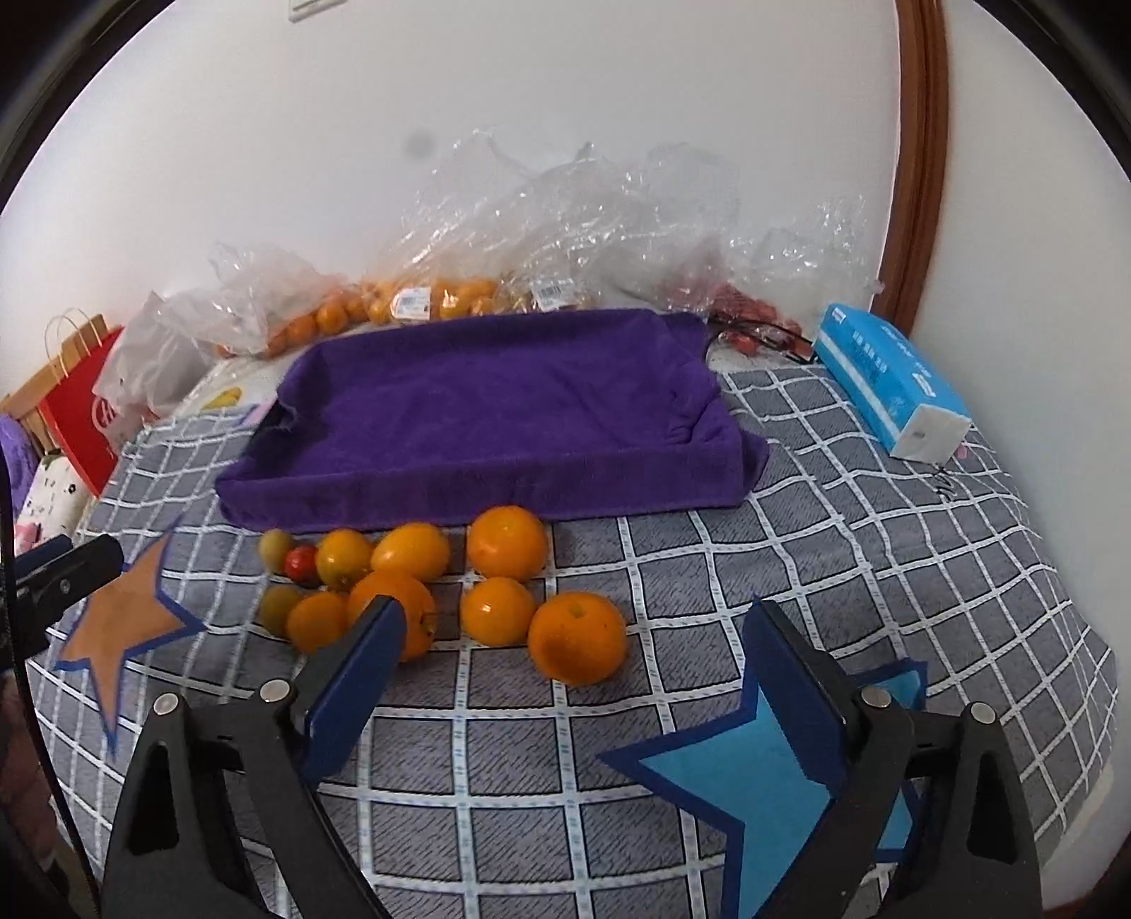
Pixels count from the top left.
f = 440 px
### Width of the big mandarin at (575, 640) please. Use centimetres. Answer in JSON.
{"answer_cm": 4.1}

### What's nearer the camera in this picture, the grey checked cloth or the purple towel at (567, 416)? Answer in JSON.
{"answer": "grey checked cloth"}

